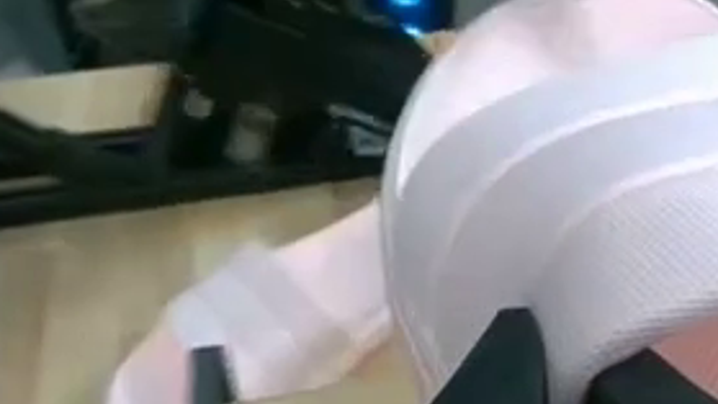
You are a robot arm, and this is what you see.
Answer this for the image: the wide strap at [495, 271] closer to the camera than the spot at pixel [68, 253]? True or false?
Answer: True.
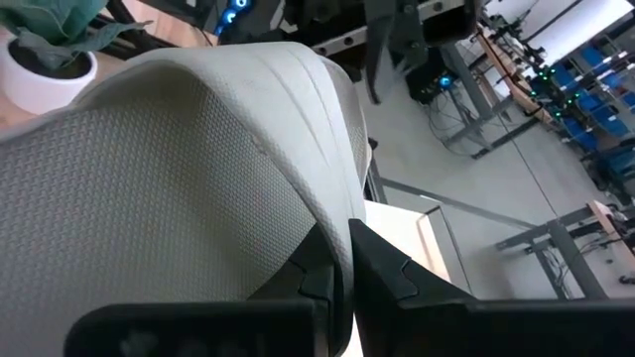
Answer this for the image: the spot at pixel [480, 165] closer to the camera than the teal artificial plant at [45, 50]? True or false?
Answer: False.
